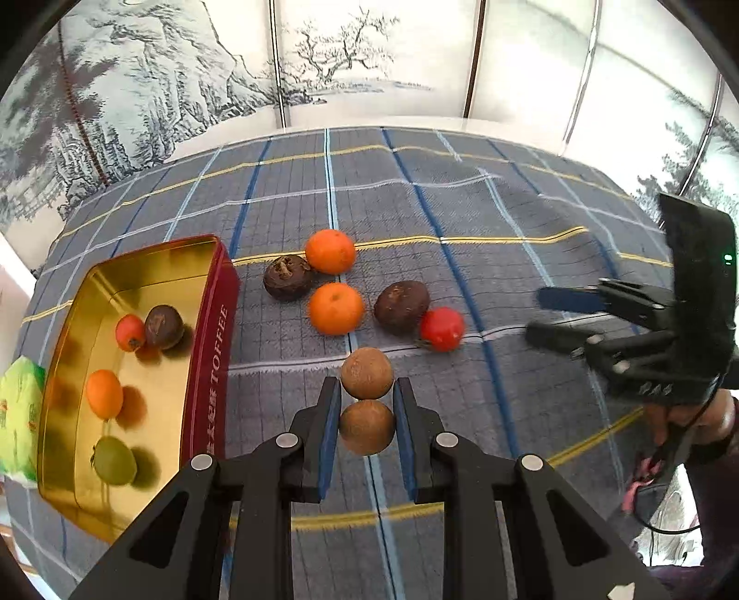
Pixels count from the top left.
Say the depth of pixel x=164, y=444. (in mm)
Roughly 154 mm from the viewpoint.
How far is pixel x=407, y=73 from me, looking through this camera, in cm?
Somewhere near 51.0 cm.
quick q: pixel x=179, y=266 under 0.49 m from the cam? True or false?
True
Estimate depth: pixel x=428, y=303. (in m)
It's roughly 0.199 m from the lens.
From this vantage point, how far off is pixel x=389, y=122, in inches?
It's 18.9 in away.
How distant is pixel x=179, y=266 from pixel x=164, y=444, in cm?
~15.7 cm
